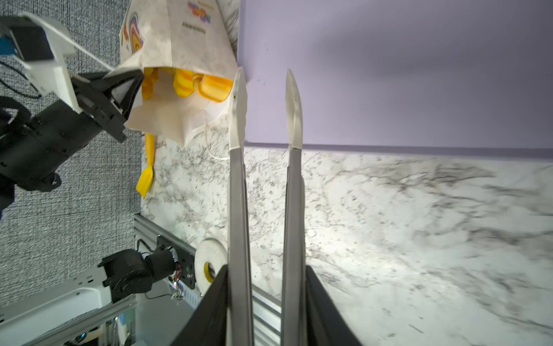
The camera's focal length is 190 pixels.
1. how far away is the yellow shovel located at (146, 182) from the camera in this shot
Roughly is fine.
598 millimeters
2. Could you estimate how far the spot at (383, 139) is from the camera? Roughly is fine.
217 millimeters
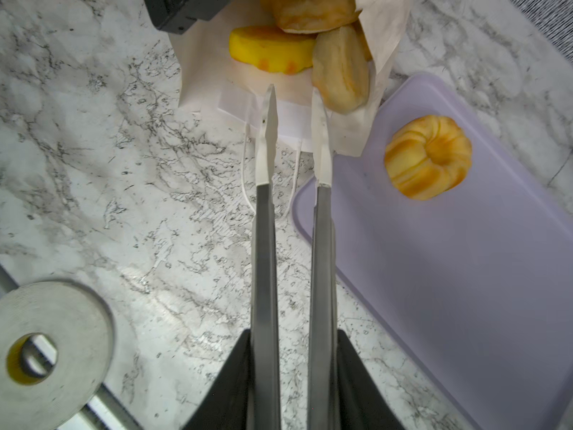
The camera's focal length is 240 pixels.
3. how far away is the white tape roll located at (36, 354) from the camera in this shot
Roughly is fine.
238 millimeters
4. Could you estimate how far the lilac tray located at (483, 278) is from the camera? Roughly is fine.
286 millimeters
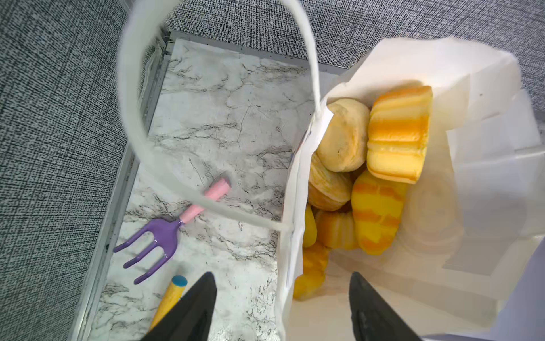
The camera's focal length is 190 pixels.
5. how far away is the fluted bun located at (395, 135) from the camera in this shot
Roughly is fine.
178 millimeters
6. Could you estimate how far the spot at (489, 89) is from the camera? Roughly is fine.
163 millimeters
